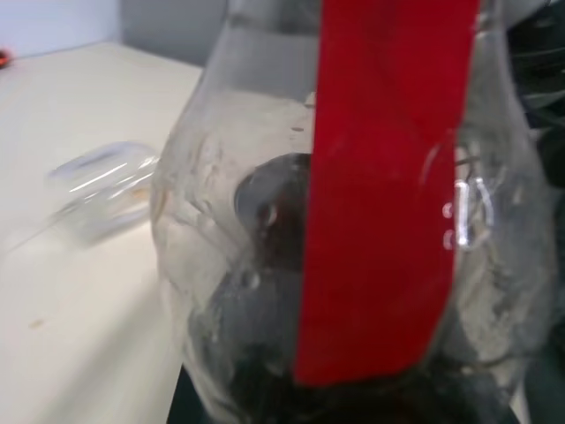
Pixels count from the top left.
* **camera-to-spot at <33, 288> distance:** 25.3 centimeters.
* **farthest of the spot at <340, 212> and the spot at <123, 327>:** The spot at <123, 327>.
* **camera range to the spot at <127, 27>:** 86.1 centimeters.
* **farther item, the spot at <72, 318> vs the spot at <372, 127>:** The spot at <72, 318>.
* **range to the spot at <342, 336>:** 10.6 centimeters.
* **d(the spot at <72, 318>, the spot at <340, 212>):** 22.4 centimeters.
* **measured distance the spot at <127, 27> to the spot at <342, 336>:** 99.4 centimeters.
